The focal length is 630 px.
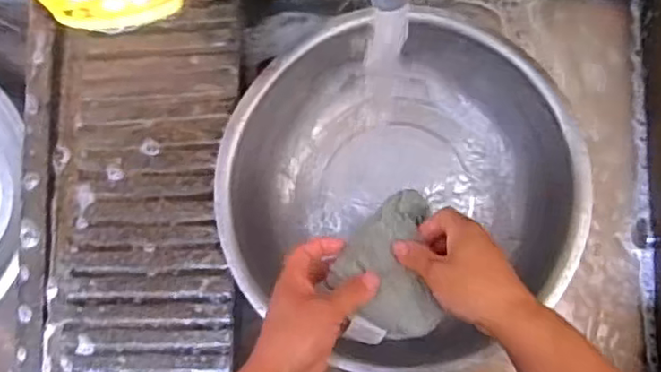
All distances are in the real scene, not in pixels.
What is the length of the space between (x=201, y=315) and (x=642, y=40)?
0.629 metres

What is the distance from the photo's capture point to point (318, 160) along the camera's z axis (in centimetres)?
77.8

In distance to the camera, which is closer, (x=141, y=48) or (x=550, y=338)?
(x=550, y=338)

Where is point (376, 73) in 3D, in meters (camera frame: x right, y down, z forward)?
(0.056, -0.137, 0.768)

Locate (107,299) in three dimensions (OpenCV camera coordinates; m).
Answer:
(-0.241, 0.123, 0.680)

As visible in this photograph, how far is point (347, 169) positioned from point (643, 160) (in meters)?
0.363

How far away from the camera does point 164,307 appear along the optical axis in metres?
0.672

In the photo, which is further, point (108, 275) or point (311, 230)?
point (311, 230)

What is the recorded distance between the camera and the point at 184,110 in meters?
0.701

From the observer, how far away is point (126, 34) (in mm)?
730

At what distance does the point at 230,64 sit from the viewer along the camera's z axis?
0.702 m

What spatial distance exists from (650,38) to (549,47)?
11.8 centimetres

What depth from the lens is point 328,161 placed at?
2.552 feet

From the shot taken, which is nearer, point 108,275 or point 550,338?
point 550,338

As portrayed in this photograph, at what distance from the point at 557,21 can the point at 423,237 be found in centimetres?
42.6

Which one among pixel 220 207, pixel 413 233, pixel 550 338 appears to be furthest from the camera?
pixel 220 207

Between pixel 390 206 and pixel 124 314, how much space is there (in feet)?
1.058

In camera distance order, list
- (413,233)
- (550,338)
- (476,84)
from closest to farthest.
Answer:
(550,338) → (413,233) → (476,84)

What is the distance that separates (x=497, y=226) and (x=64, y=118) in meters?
0.520

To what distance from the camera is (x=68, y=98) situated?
0.721 metres

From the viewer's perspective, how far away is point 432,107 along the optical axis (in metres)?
0.769

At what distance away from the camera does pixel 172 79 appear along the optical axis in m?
0.711

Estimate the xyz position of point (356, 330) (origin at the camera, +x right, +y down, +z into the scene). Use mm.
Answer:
(22, 120, 524)
